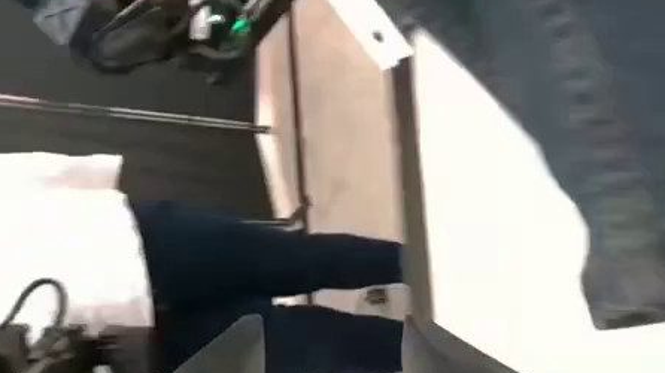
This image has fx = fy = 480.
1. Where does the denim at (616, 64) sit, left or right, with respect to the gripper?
Right.
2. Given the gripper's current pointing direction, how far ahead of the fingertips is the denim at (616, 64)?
Around 6.1 cm.
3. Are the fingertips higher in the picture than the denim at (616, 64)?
No.
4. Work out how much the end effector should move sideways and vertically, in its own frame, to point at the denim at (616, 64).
Right by 9.0 cm and up by 5.9 cm.
